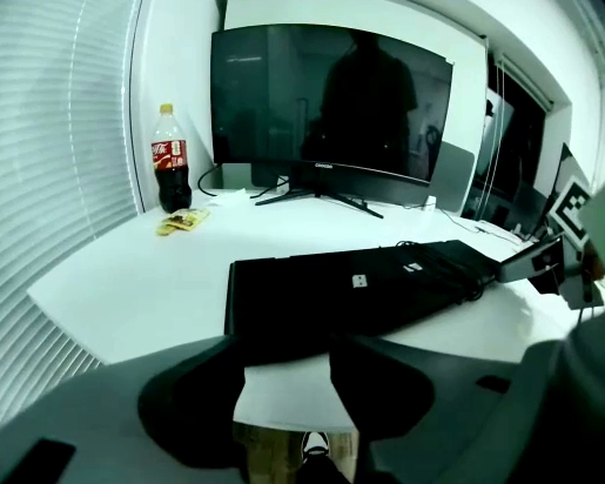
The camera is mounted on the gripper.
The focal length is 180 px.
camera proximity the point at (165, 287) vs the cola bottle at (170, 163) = The point at (165, 287).
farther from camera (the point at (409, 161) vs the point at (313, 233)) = The point at (409, 161).
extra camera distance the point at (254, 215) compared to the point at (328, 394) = 11 inches.
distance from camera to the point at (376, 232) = 15 inches.
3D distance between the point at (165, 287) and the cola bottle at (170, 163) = 12 inches.
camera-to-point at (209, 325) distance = 6 inches.
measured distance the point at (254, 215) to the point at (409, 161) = 17 inches.
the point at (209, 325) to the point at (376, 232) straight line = 14 inches.
